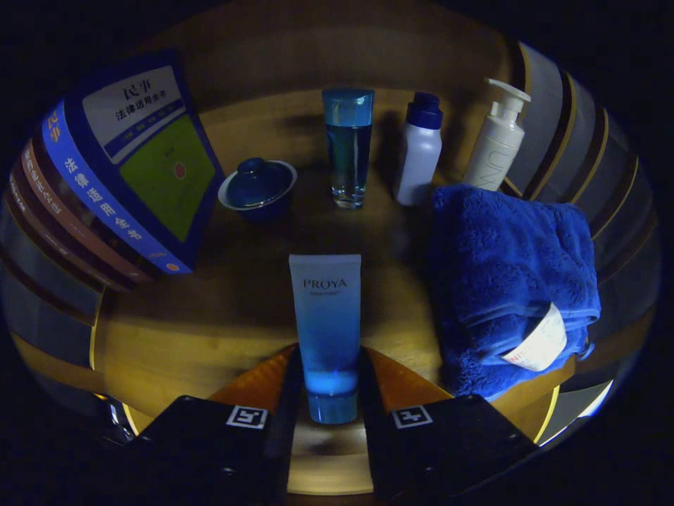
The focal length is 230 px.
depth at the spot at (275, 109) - 7.4 in.
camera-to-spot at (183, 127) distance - 6.6 in.
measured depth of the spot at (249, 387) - 3.3 in.
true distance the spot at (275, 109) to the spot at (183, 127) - 4.1 in.
